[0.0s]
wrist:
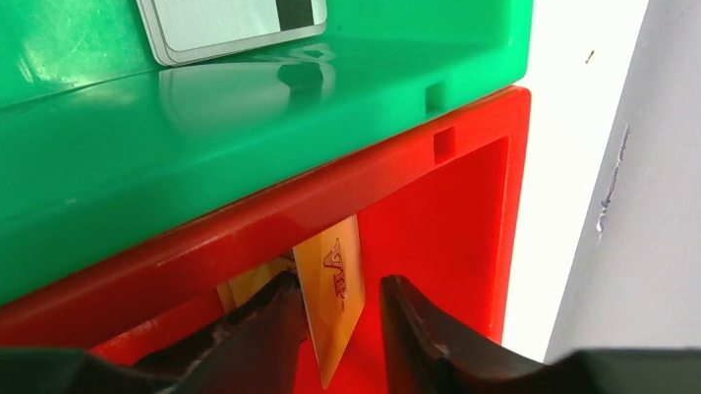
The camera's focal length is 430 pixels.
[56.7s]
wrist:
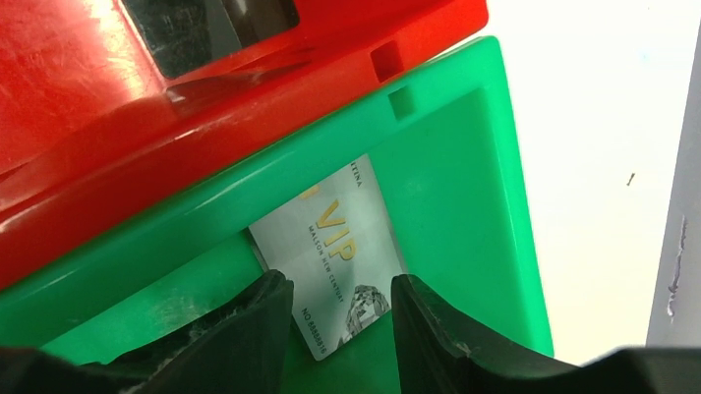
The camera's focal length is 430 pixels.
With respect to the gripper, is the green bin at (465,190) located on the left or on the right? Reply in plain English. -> To line up with the green bin at (465,190), the gripper must shift right.
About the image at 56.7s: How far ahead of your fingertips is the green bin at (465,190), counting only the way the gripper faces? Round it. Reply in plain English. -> Only counting the approach direction, the green bin at (465,190) is forward of the fingertip plane by 1 centimetre.
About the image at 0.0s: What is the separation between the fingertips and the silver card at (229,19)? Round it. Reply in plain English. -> The silver card at (229,19) lies roughly 9 centimetres from the fingertips.
